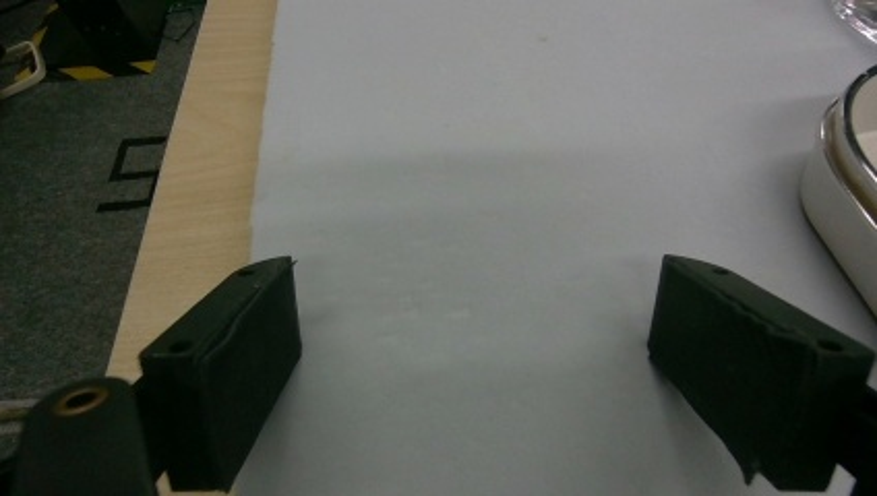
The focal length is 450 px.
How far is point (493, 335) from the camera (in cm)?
9.2
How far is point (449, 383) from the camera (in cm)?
8.8
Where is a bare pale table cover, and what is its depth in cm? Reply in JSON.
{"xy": [497, 207], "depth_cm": 12.2}
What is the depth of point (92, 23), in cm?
109.6
